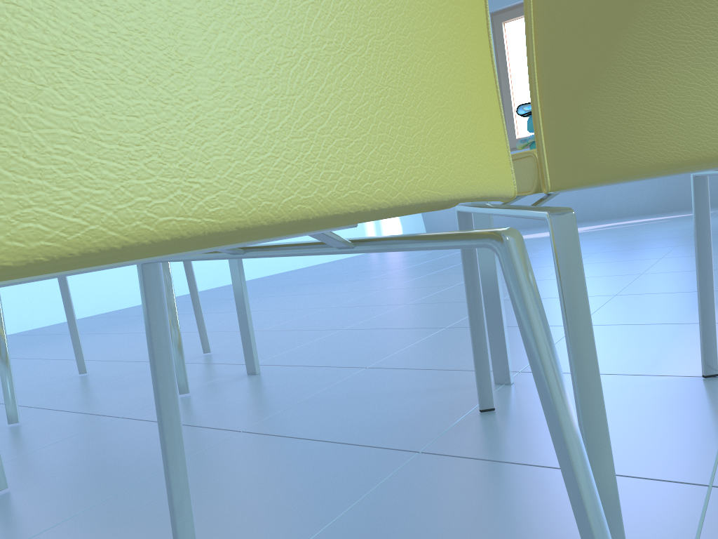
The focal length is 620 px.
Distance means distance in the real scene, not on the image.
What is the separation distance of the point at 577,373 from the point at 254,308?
7.55 feet

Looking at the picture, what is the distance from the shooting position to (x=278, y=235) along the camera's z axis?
25 centimetres

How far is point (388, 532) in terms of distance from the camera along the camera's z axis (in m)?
0.66

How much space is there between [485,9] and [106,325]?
2895 millimetres

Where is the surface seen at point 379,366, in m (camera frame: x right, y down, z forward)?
(0.05, 0.21, 1.38)

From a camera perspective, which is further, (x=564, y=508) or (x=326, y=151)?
(x=564, y=508)

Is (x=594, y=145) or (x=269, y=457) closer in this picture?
(x=594, y=145)

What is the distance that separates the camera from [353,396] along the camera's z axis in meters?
1.17

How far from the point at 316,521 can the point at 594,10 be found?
1.94 feet

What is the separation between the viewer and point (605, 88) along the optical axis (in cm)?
53

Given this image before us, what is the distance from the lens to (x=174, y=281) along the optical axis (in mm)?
3934

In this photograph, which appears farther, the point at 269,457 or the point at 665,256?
the point at 665,256

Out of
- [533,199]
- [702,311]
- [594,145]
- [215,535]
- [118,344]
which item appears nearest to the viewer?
[594,145]

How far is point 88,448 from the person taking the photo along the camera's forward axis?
3.60 feet

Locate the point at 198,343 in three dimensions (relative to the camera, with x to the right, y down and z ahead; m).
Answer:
(-0.52, 0.24, 2.03)

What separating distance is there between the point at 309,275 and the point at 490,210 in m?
3.35

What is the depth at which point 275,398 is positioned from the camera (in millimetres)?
1236

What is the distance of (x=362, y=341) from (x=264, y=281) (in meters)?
2.54

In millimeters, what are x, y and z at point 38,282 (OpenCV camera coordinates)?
(-1689, 68, 3281)

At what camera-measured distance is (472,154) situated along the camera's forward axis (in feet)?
0.96

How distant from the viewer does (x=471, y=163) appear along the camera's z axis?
0.95ft

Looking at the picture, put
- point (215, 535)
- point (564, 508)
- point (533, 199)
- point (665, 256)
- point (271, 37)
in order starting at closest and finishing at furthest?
point (271, 37) → point (564, 508) → point (215, 535) → point (665, 256) → point (533, 199)

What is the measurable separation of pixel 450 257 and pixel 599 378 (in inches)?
132
